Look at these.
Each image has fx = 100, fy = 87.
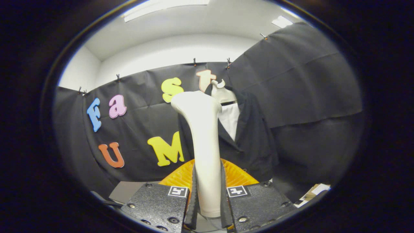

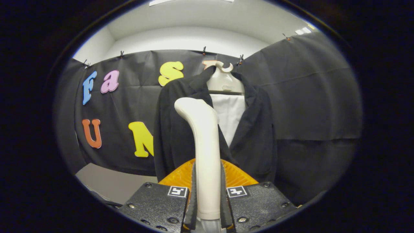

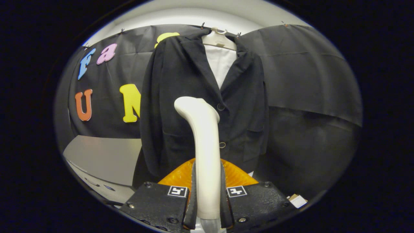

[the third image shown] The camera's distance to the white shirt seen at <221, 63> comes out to 10.4 inches.
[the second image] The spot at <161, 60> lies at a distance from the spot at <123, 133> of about 25.7 inches.
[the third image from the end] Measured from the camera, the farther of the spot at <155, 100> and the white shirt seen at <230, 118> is the spot at <155, 100>.
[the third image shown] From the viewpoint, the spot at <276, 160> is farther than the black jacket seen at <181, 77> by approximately 12.0 inches.
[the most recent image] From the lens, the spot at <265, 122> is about 13.4 inches away.
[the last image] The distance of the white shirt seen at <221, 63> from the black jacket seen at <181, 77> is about 5.1 inches.
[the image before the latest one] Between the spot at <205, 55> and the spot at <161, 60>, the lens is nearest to the spot at <161, 60>.
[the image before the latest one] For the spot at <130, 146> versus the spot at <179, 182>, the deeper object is the spot at <130, 146>.
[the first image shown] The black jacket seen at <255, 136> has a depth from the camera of 16.6 inches.
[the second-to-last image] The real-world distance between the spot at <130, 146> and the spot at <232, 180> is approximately 29.8 inches.
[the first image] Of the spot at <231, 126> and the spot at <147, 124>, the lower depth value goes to the spot at <231, 126>.
